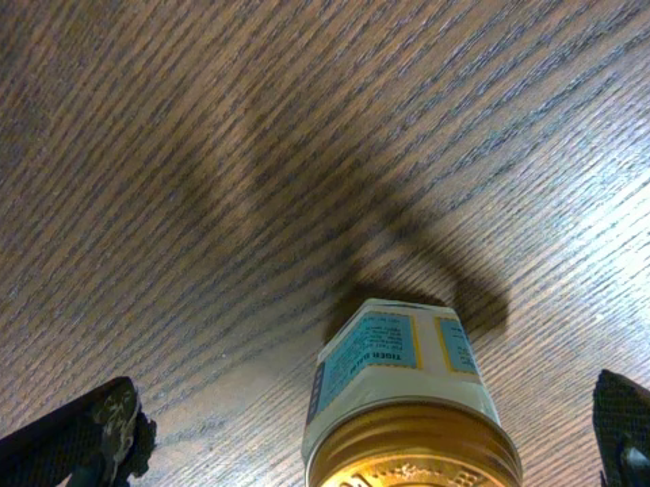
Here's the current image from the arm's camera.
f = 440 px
point <444, 332> range from camera: 0.099 m
the jar at pixel <406, 355> range from camera: 0.088 m
the gold metal lid at pixel <415, 444> range from camera: 0.069 m
point <350, 218> range from camera: 0.108 m
